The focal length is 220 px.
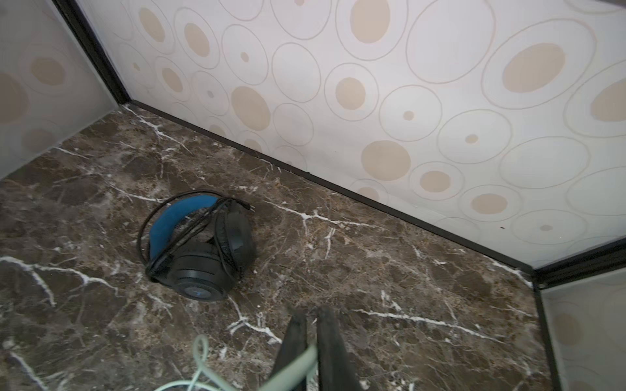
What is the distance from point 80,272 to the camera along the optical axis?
377 millimetres

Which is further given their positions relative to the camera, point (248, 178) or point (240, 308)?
point (248, 178)

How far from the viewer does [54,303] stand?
0.349 metres

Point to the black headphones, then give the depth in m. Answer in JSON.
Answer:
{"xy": [200, 257], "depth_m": 0.319}

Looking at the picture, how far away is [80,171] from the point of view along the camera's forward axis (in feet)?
1.599

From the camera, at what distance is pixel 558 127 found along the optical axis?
1.036 feet

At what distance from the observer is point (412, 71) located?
1.122 ft

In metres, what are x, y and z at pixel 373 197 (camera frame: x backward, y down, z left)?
(-0.566, 0.011, -0.157)

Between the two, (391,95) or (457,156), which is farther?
(457,156)

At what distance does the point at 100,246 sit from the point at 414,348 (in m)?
0.586

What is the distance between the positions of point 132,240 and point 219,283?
0.754 ft

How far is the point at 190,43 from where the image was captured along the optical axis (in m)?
0.462

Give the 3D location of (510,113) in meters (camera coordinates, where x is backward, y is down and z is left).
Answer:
(-0.329, -0.111, -0.296)

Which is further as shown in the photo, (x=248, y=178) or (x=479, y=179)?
(x=248, y=178)

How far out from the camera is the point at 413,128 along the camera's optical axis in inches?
15.92

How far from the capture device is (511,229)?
469mm

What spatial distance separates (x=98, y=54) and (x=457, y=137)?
86.3 centimetres

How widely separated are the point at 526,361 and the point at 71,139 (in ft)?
3.446
